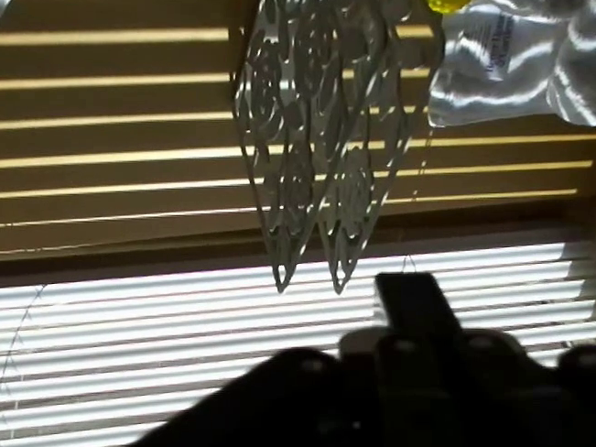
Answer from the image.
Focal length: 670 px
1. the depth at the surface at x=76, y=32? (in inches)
15.1 in
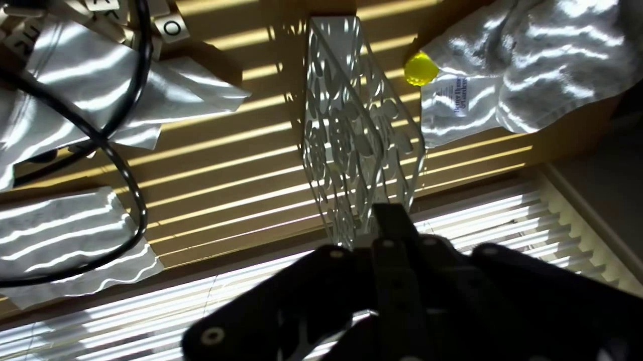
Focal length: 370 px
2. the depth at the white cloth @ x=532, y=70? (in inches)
13.2 in
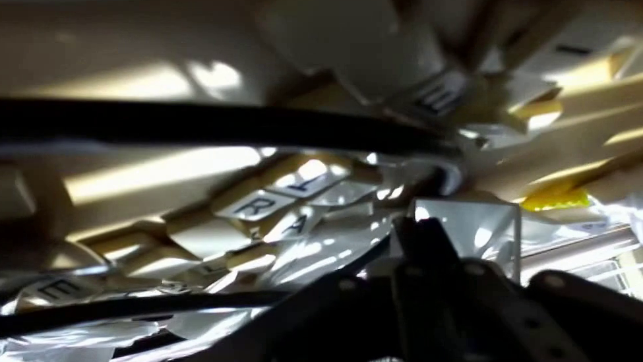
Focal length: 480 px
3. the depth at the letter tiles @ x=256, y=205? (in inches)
5.5 in
